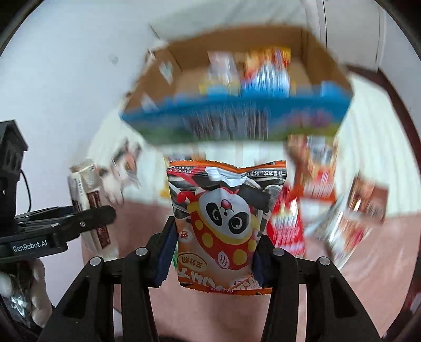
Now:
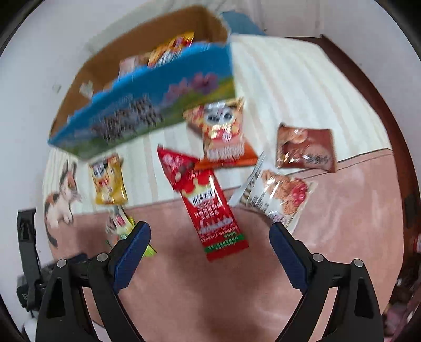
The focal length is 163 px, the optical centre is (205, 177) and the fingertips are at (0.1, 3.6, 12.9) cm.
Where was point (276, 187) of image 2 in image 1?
[345, 229]
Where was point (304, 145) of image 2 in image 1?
[369, 198]
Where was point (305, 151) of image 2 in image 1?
[369, 202]
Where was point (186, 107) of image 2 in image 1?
[293, 132]
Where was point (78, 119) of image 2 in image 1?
[179, 108]
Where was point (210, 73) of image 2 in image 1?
[328, 112]
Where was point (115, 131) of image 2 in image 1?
[211, 130]
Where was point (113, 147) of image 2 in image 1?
[195, 141]
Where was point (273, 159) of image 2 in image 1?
[346, 203]
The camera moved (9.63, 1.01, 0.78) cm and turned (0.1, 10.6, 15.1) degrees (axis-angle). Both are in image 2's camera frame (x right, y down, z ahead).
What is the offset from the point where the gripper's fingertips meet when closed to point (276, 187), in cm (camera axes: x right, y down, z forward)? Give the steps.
Match in image 1: (345, 229)
Lens distortion: too large to triangulate
Depth by eye ≈ 21.0 cm
Right of the camera ≈ 9.8 cm
Down from the camera ≈ 1.3 cm
From the fingertips = (right, down, depth) - fingertips = (9.8, 1.3, 21.0) - (0.1, 3.6, 12.9) = (9.7, -2.3, 8.1) cm
Between the fingers? no
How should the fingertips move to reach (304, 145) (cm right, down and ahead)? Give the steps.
Match in image 1: (369, 198)
Lens distortion: too large to triangulate
Depth by eye ≈ 20.3 cm
Right of the camera ≈ 14.6 cm
Down from the camera ≈ -4.6 cm
From the fingertips = (right, down, depth) - fingertips = (14.6, -4.6, 20.3) - (0.1, 3.6, 12.9) = (14.5, -8.2, 7.4) cm
Between the fingers? no
